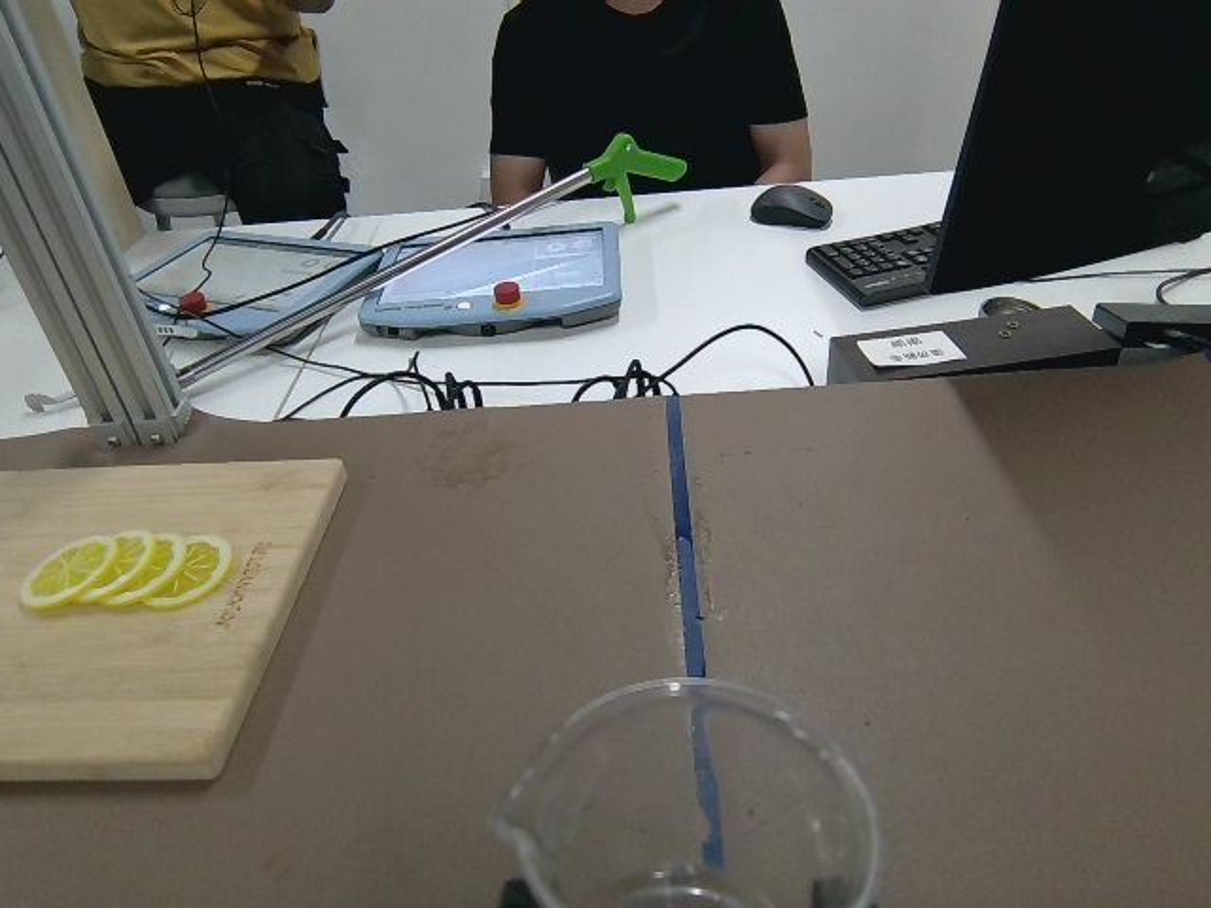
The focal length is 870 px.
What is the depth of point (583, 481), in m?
0.593
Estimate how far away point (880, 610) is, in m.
0.484
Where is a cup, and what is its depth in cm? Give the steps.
Position in the image: (684, 793)
Edges: (508, 793), (867, 793)
Span in the image = 867 - 508 = 359 px
True span: about 16.2 cm
Distance from the camera = focal length * true span / span in the image = 870 * 16.2 / 359 = 39.3 cm
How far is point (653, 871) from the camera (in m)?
0.350
